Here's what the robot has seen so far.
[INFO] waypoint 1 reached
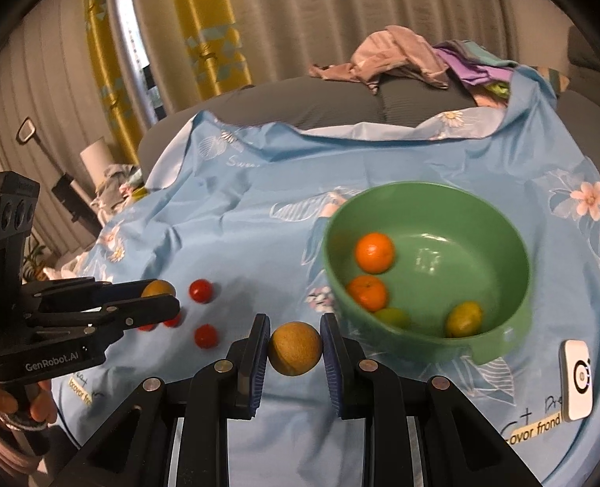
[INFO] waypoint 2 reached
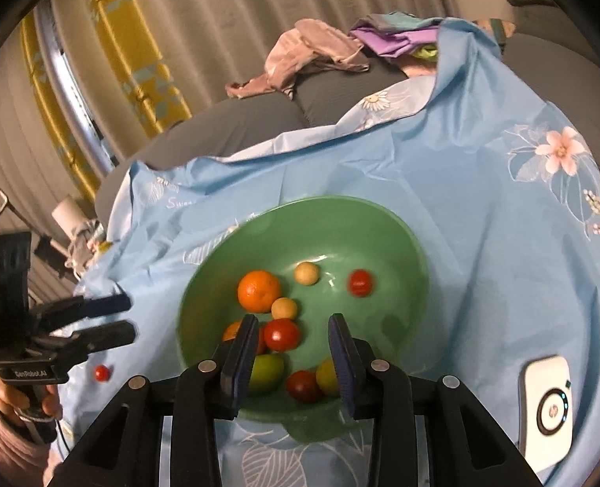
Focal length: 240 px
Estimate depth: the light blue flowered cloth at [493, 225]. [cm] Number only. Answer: 23.1
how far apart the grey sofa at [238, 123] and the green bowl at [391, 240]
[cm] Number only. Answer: 51.0
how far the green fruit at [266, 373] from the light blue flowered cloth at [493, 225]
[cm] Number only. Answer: 30.6
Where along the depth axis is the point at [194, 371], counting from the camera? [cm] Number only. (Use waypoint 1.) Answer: 21.5
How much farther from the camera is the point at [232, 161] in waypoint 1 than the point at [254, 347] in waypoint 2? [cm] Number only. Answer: 51.5
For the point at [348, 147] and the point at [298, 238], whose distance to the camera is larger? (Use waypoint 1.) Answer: point at [348, 147]
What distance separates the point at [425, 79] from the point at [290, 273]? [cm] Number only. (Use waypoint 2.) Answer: 49.4
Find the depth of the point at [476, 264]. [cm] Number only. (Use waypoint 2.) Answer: 20.8
